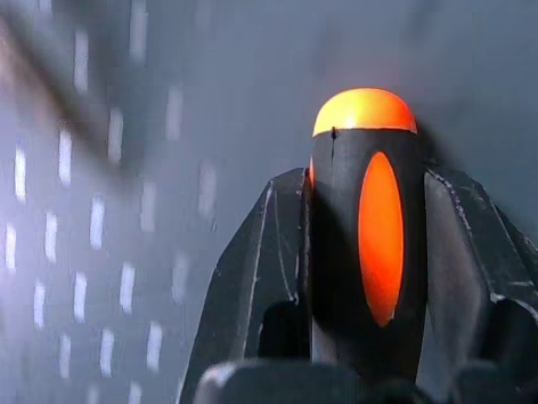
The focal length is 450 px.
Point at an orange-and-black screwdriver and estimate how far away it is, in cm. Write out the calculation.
Position in the image: (365, 210)
Opposite edges: (365, 89), (370, 381)
Apparent size = √((370 − 365)² + (381 − 89)²) = 292 px
Physical size ≈ 6.1 cm
Depth = focal length × physical size ÷ apparent size = 450 × 6.1 ÷ 292 = 9.4 cm
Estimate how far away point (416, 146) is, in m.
0.10
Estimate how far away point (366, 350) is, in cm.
8.4
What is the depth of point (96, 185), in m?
0.14
